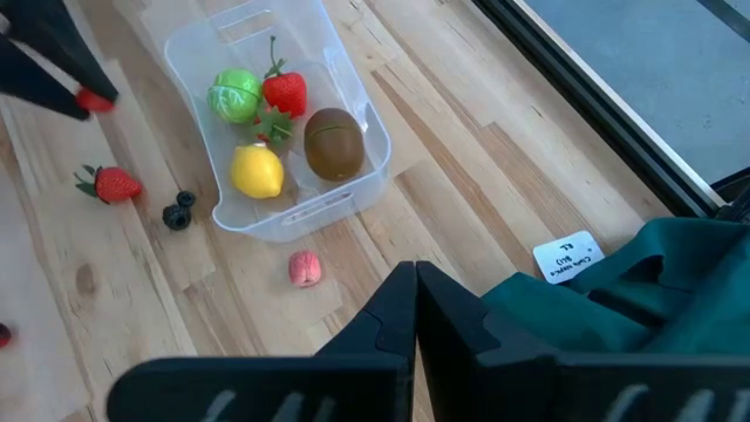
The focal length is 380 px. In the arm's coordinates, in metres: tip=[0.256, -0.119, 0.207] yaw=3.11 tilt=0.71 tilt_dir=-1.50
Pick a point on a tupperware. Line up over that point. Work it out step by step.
Tupperware: pixel (192, 47)
Where the gripper would land: (416, 326)
Error right in the picture ≈ -0.227 m
Error up in the picture ≈ 0.281 m
Picture right, in the arm's axes = (cos(yaw), sin(yaw)) = (cos(3.11), sin(3.11)) = (-1.000, 0.032)
Picture up, in the arm's axes = (-sin(yaw), cos(yaw)) = (-0.032, -1.000)
Move = error right * picture right + error up * picture up = -0.227 * (-1.000, 0.032) + 0.281 * (-0.032, -1.000) = (0.218, -0.288) m
Target = tip + move = (0.256, -0.119) + (0.218, -0.288) = (0.474, -0.407) m
Distance to move = sqrt(0.218^2 + (-0.288)^2) = 0.361 m
Lined up before moving (within 0.02 m)? 0.361 >= 0.02, so no
